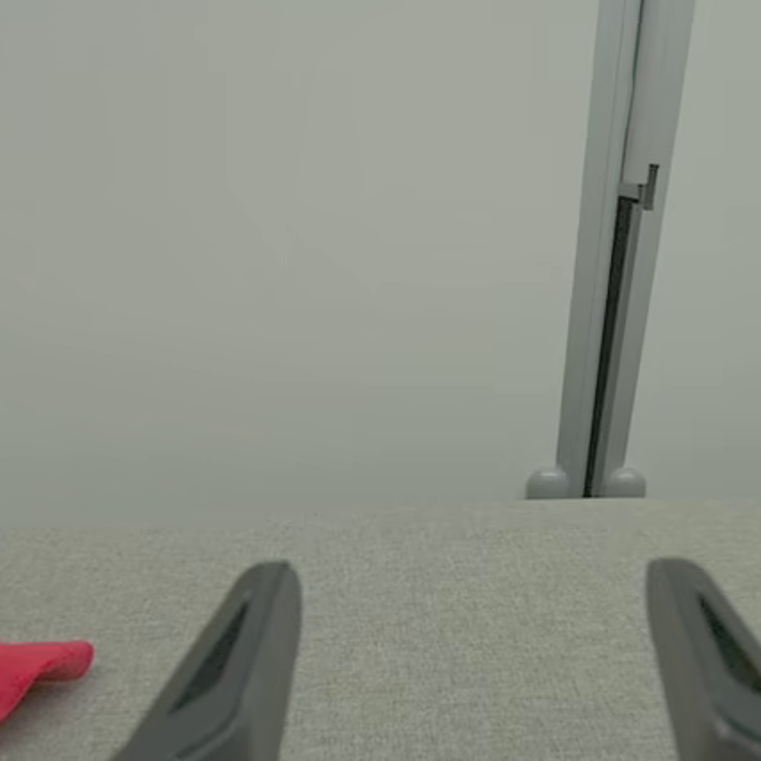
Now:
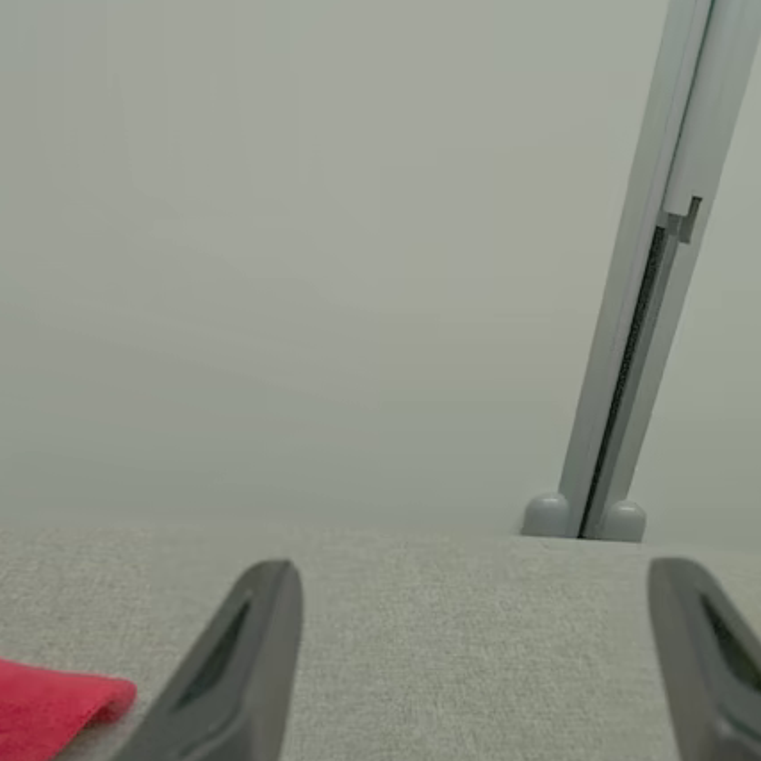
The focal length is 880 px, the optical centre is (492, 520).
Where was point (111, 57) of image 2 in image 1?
[84, 100]
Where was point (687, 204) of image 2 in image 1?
[645, 172]
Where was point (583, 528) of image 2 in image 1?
[585, 493]
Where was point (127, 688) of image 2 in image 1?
[84, 649]
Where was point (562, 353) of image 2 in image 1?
[542, 330]
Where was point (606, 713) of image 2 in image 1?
[536, 641]
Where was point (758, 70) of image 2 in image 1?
[698, 32]
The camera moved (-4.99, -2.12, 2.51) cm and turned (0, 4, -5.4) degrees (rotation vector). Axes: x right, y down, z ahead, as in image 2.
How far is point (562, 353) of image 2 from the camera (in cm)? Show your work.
Same point in image 1: (542, 330)
Lens distortion: small
Without the rotation = (542, 330) rotated by (0, -4, 5.4) degrees = (498, 333)
Shift in x = 498 - 562 = -64 px
Pixels from centre = 498 - 492 = 6 px
Depth = (focal length · move right - pixels from centre · move ahead) / shift = (880 · (-4.99) - 6 · 2.51) / (-64) = (-4391.2 - 15.06) / (-64) = -4406.26 / (-64) = 68.8 cm
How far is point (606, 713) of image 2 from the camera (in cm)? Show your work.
Same point in image 1: (536, 641)
Lens distortion: small
Without the rotation = (536, 641) rotated by (0, -4, 5.4) degrees = (463, 642)
Shift in x = 463 - 606 = -143 px
Pixels from centre = 463 - 492 = -29 px
Depth = (focal length · move right - pixels from centre · move ahead) / shift = (880 · (-4.99) - (-29) · 2.51) / (-143) = (-4391.2 - (-72.79)) / (-143) = -4318.41 / (-143) = 30.2 cm
